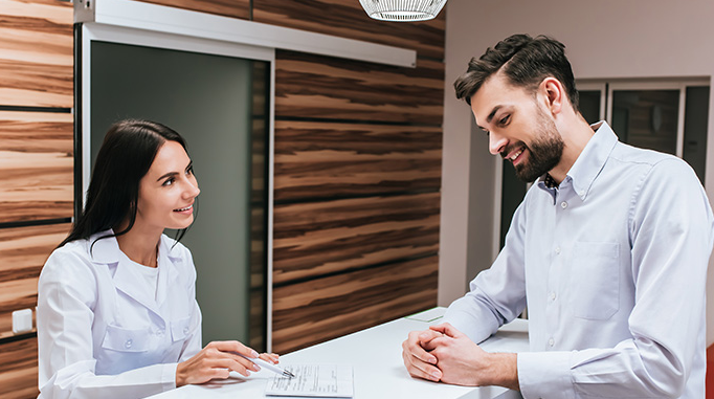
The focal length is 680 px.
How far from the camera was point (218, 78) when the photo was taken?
351 centimetres

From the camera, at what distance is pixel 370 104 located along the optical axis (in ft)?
14.7

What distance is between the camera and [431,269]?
5.24 m

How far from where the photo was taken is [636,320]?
59.7 inches

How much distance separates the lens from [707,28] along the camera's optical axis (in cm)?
406

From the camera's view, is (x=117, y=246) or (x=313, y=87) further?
(x=313, y=87)

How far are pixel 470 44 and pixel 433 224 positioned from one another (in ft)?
4.47

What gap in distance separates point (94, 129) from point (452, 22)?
299 cm

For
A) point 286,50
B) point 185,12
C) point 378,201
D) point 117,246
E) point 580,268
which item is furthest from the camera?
point 378,201

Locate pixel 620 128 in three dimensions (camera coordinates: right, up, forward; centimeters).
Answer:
(174, 47, 453)

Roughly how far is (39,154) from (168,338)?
3.95 feet

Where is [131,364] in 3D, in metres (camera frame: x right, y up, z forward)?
(-0.66, -0.49, 2.01)

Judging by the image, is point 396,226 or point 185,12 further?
point 396,226

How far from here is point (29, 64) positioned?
2.76 metres

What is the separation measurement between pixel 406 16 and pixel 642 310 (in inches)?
40.5

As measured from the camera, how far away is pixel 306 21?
3.98 meters

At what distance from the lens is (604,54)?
14.6 ft

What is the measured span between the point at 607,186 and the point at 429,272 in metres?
3.58

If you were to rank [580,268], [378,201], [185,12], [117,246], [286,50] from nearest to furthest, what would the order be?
[580,268] < [117,246] < [185,12] < [286,50] < [378,201]

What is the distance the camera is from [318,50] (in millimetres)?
3934

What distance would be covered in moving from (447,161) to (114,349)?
11.7 feet

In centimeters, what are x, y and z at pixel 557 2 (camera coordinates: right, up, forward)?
(135, 132, 459)
